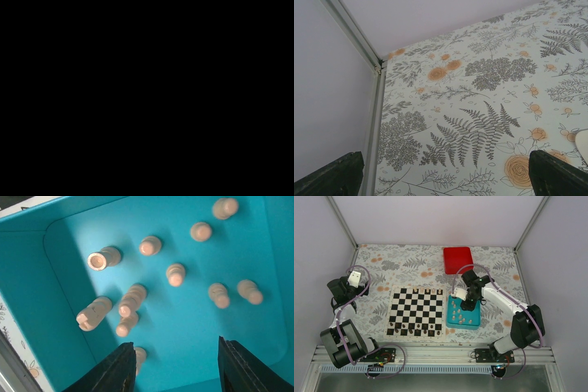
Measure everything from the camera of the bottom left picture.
Q: Give me the fingertip distance to the teal tray at column 21, row 275. Reply in plain English.
A: Close to 12.2 cm.
